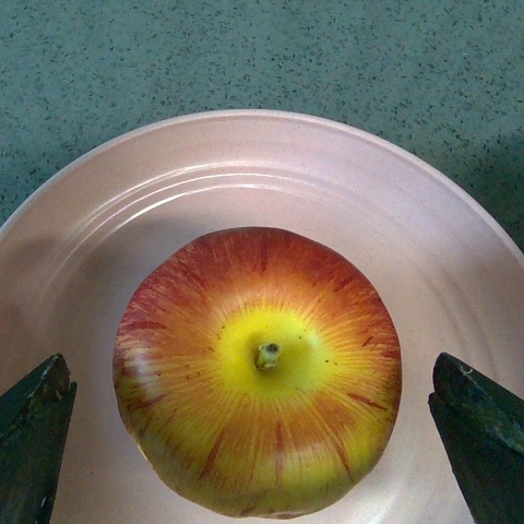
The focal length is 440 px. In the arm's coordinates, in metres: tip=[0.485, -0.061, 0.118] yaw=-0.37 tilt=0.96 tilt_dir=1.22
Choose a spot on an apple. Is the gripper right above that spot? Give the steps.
Apple: at (255, 365)
Going straight down, the gripper lands at: (241, 359)
Gap right in the picture ≈ 0.002 m
Gap up in the picture ≈ -0.003 m
Picture right, in the arm's axes = (cos(yaw), sin(yaw)) = (cos(-0.37), sin(-0.37)) = (0.932, -0.362)
Picture up, in the arm's axes = (-sin(yaw), cos(yaw)) = (0.362, 0.932)
Move = gap right × picture right + gap up × picture up = 0.002 × (0.932, -0.362) + (-0.003) × (0.362, 0.932) = (0.001, -0.004) m
Target = tip + move = (0.485, -0.061) + (0.001, -0.004) = (0.486, -0.065) m
Length of the move = √(0.001² + (-0.004)²) = 0.004 m
Lined up (within 0.02 m)? 0.004 < 0.02, so yes
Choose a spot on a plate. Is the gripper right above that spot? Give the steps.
Plate: at (55, 278)
Going straight down, the gripper lands at: (241, 359)
Gap right in the picture ≈ -0.065 m
Gap up in the picture ≈ 0.040 m
Picture right, in the arm's axes = (cos(yaw), sin(yaw)) = (cos(-0.37), sin(-0.37)) = (0.932, -0.362)
Picture up, in the arm's axes = (-sin(yaw), cos(yaw)) = (0.362, 0.932)
Move = gap right × picture right + gap up × picture up = -0.065 × (0.932, -0.362) + 0.040 × (0.362, 0.932) = (-0.046, 0.061) m
Target = tip + move = (0.485, -0.061) + (-0.046, 0.061) = (0.439, 0.000) m
Length of the move = √((-0.046)² + 0.061²) = 0.076 m
Lined up (within 0.02 m)? 0.076 ≥ 0.02, so no
